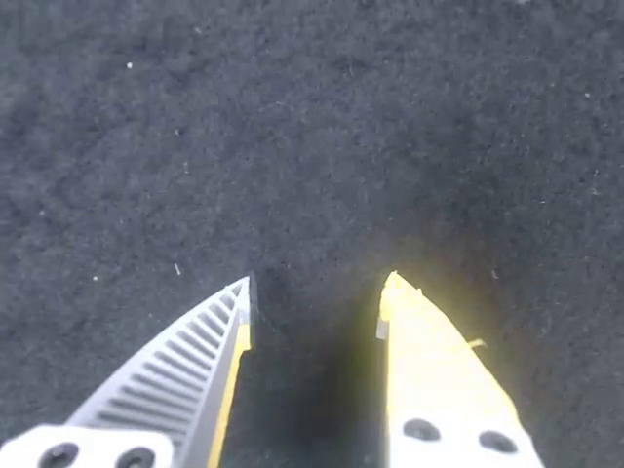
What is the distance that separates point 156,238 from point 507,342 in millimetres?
111

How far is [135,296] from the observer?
0.120m

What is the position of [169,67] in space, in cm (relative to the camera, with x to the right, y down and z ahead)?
(-3.3, -4.0, 11.1)

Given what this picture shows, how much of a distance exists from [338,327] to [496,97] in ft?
0.259

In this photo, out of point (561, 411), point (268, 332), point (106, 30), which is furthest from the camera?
point (561, 411)

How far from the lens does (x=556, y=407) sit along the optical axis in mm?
148

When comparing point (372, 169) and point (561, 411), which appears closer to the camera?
point (372, 169)

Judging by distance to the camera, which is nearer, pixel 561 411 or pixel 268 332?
pixel 268 332

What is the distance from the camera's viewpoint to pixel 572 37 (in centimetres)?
12.6

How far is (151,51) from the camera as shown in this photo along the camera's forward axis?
10.9 cm

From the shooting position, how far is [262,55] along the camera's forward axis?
0.113 m

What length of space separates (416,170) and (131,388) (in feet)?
0.294

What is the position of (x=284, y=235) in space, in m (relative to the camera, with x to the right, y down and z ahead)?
(-0.005, 0.002, 0.123)

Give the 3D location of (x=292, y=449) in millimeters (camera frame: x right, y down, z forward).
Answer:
(-2, 67, 134)

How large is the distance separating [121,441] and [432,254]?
0.094 m

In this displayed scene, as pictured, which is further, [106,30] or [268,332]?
[268,332]

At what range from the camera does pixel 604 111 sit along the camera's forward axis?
131mm

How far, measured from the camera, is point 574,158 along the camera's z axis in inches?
5.22

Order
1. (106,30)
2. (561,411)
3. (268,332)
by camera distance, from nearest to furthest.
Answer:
(106,30), (268,332), (561,411)

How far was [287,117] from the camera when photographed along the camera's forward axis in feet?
0.384

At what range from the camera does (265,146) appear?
0.118m

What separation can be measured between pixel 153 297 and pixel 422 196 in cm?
8.0

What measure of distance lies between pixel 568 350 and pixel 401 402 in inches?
3.76
